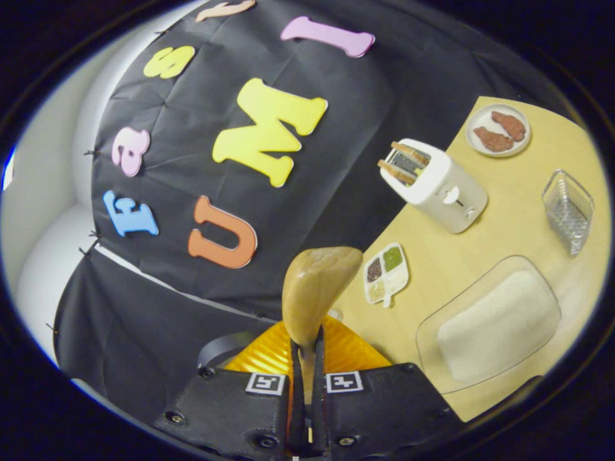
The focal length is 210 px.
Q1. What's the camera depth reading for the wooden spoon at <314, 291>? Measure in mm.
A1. ~88 millimeters

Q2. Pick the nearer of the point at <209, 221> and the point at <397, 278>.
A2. The point at <397, 278>

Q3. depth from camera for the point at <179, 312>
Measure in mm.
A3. ~840 millimeters

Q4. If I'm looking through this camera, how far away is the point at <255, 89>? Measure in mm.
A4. ~508 millimeters

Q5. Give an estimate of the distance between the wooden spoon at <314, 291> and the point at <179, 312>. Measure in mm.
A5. ~1103 millimeters

